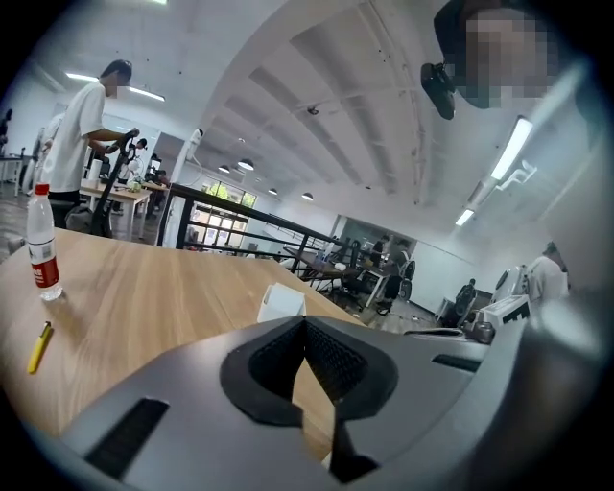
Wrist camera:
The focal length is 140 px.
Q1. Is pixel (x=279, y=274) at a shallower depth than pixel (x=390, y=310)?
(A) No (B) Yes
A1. (B)

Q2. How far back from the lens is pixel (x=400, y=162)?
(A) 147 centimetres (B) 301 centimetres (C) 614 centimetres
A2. (B)

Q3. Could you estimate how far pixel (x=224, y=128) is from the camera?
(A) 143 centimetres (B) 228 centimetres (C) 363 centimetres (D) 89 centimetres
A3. (C)

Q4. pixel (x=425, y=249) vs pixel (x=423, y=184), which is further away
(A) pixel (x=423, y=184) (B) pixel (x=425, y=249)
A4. (B)

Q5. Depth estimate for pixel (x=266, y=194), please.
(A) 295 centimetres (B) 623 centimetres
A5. (B)

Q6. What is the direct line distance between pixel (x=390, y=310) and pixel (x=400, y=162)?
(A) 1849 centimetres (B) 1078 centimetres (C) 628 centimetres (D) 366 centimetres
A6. (D)

